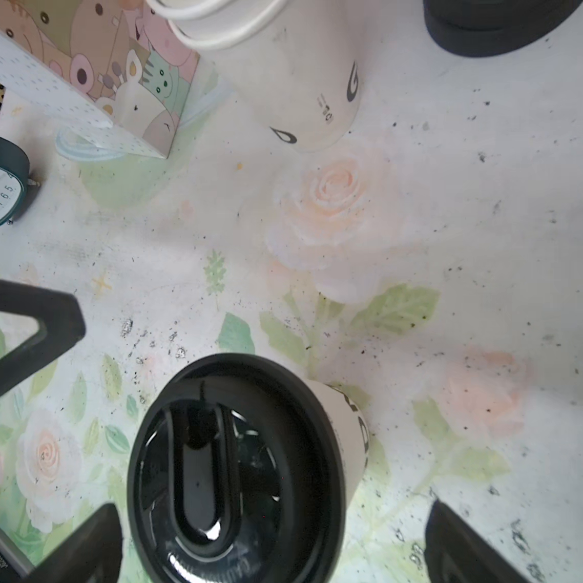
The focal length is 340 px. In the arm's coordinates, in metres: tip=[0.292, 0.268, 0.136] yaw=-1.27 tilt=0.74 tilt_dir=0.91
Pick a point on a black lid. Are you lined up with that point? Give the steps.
Black lid: at (232, 502)
Spot straight below the gripper: (296, 500)
Gap right in the image ≈ -0.021 m
Gap up in the image ≈ -0.003 m
Image right, in the arm's axes = (cos(yaw), sin(yaw)) = (cos(-1.27), sin(-1.27)) = (0.296, -0.955)
Image up, in the arm's axes = (-sin(yaw), cos(yaw)) = (0.955, 0.296)
Move = gap right * image right + gap up * image up = -0.021 * (0.296, -0.955) + (-0.003) * (0.955, 0.296) = (-0.009, 0.019) m
Goal = tip + move = (0.292, 0.268) + (-0.009, 0.019) = (0.283, 0.287) m
Length of the move = sqrt((-0.009)^2 + 0.019^2) = 0.021 m
Lined up (within 0.02 m)? 0.021 >= 0.02, so no
